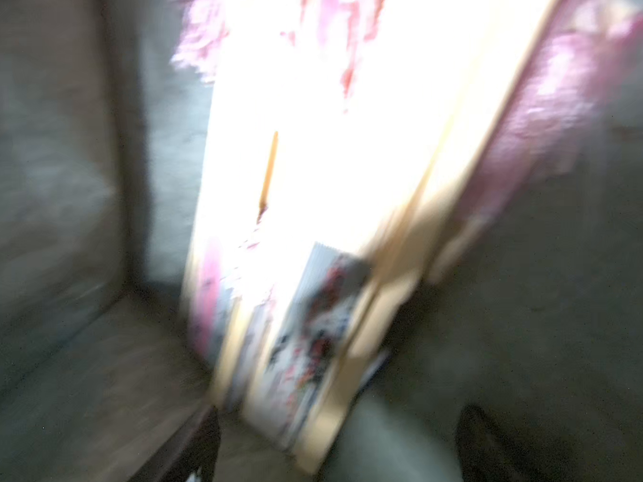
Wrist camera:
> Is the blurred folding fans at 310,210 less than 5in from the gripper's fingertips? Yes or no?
yes
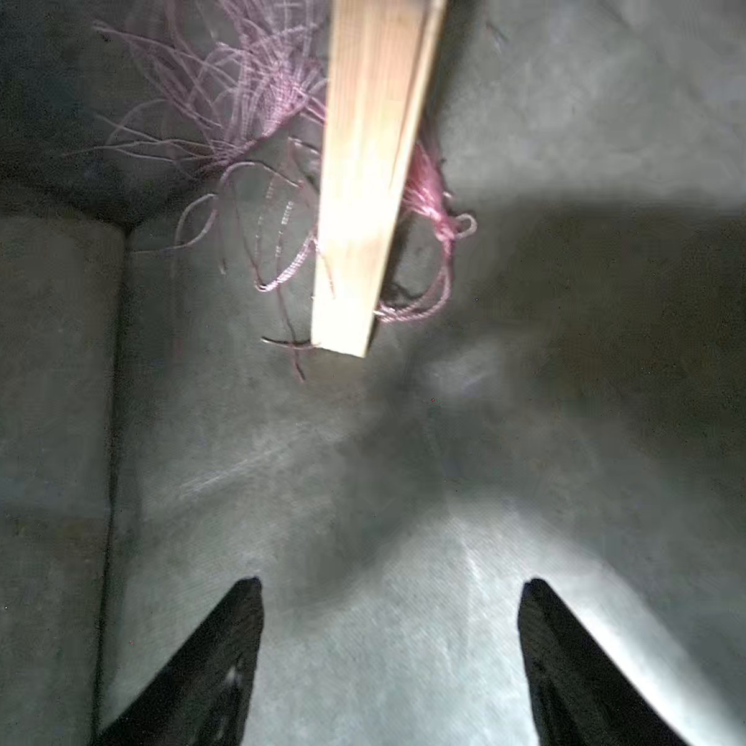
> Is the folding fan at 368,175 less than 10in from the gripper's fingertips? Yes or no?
yes
